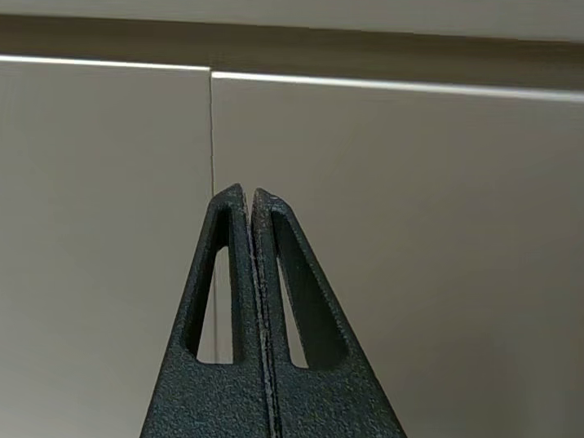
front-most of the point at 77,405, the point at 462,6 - The point at 462,6.
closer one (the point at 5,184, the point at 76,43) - The point at 76,43.
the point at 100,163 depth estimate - 0.31 metres.
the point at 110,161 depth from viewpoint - 0.31 metres.
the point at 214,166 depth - 0.31 metres.
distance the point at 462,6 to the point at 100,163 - 0.21 metres.
